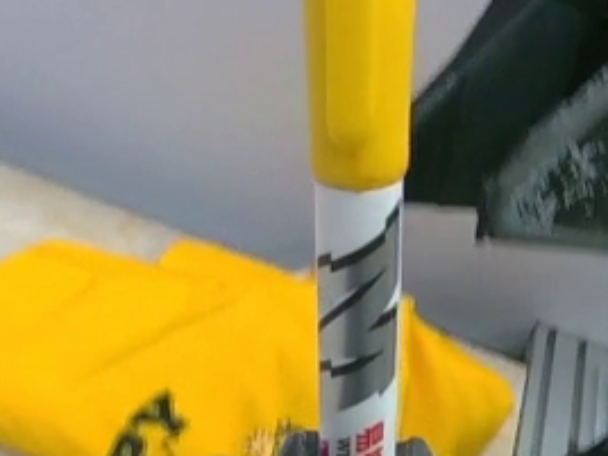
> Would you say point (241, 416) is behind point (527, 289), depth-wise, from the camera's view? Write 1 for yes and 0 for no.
0
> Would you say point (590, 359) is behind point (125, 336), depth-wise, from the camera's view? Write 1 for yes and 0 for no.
1
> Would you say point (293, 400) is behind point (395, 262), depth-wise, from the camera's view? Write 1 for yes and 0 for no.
1
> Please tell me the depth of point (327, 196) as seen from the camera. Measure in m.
0.098
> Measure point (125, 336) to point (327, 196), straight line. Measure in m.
0.524
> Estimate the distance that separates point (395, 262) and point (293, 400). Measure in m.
0.471
